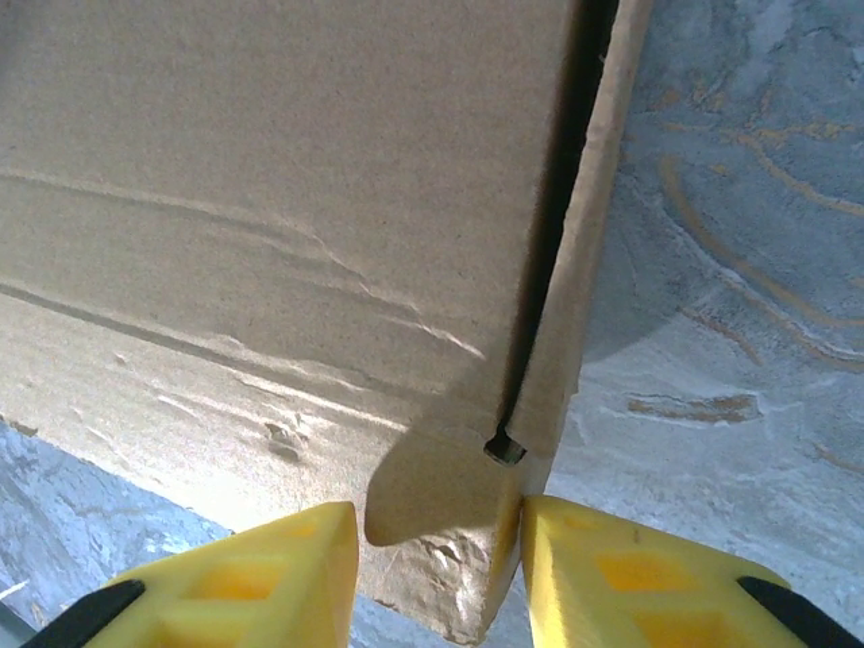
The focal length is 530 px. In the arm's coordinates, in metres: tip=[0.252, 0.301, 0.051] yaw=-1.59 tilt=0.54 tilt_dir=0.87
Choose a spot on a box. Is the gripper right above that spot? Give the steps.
Box: at (294, 263)
Going straight down, the gripper lands at: (439, 524)
Error right in the image: about -0.026 m
Error up in the image: about 0.047 m
Image right, in the arm's axes = (cos(yaw), sin(yaw)) = (cos(-1.59), sin(-1.59)) = (-0.019, -1.000)
Image up, in the arm's axes = (-sin(yaw), cos(yaw)) = (1.000, -0.019)
Move = error right * image right + error up * image up = -0.026 * (-0.019, -1.000) + 0.047 * (1.000, -0.019) = (0.047, 0.025) m
Target = tip + move = (0.252, 0.301) + (0.047, 0.025) = (0.299, 0.326) m
Length of the move = sqrt(0.047^2 + 0.025^2) = 0.053 m
Lined up (within 0.02 m)? 0.053 >= 0.02, so no
